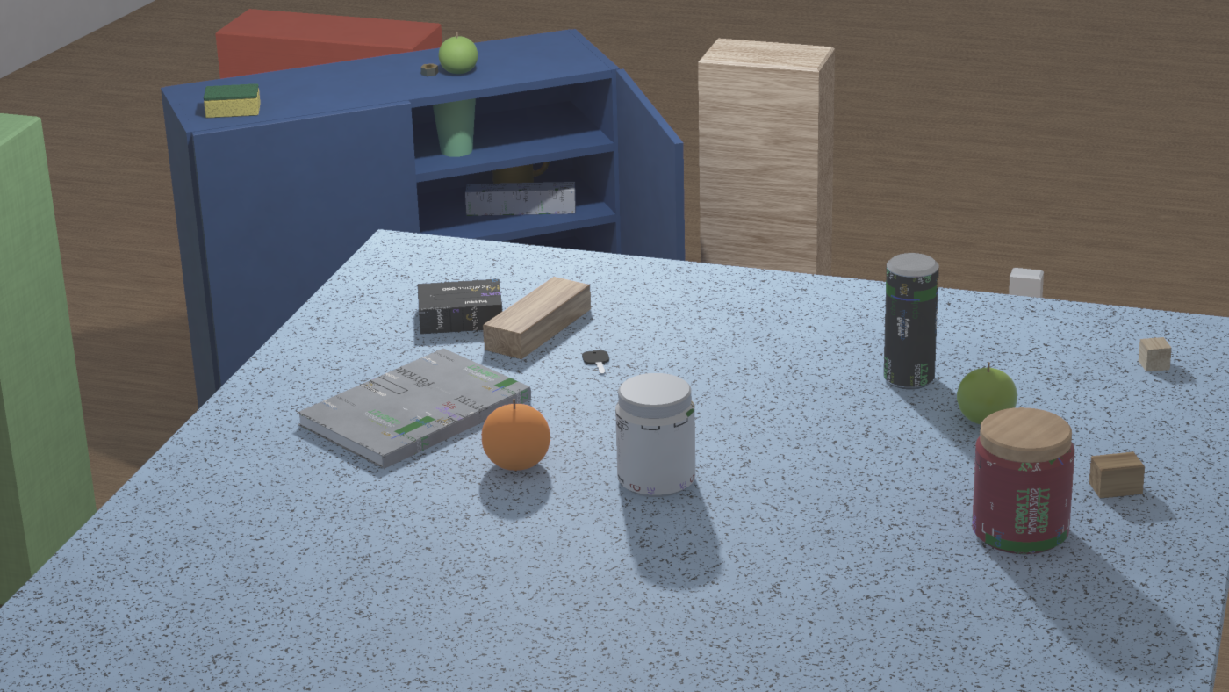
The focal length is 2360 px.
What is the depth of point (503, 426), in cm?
227.4
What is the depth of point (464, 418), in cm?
237.9
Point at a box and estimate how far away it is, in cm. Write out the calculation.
Pixel: (457, 305)
Edge pixels: (419, 308), (501, 303)
Span in the image = sqrt((501 - 419)^2 + (308 - 303)^2) = 82 px
Real span ≈ 9.0 cm
Depth = focal length * real span / span in the image = 2360 * 9.0 / 82 = 259.0 cm
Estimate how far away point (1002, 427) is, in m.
2.130
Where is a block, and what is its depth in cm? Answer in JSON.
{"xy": [1154, 354], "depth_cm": 245.3}
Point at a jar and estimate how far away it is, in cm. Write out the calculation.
Pixel: (1023, 480)
Edge pixels: (1020, 553), (1027, 408)
Span in the image = sqrt((1027 - 1020)^2 + (553 - 408)^2) = 145 px
Real span ≈ 13.2 cm
Depth = focal length * real span / span in the image = 2360 * 13.2 / 145 = 214.8 cm
